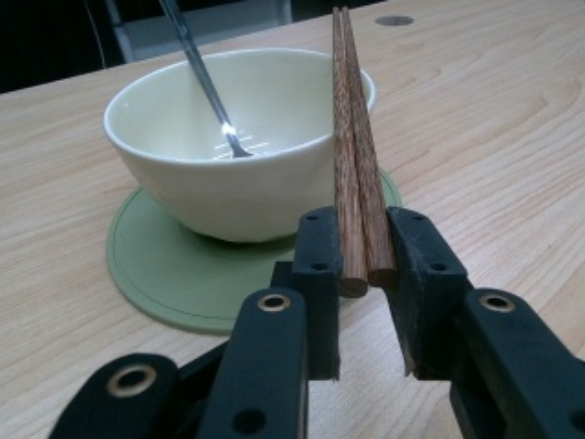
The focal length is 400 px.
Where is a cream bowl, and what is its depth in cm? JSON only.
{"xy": [240, 200], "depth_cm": 15.2}
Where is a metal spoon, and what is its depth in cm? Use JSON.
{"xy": [178, 17], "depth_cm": 22.0}
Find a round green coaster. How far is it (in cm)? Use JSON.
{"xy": [185, 275], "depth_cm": 18.8}
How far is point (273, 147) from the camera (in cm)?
24.4
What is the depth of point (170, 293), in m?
0.180
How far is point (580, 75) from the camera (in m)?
0.354
